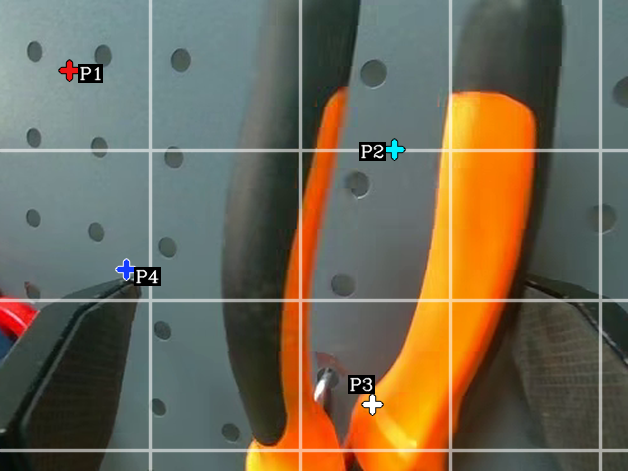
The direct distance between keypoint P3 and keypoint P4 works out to 0.084 m.
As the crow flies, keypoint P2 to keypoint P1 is 0.095 m.
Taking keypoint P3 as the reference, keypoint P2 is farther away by 0.021 m.
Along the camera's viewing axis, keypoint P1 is 0.138 m out.
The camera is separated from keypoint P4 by 0.142 m.
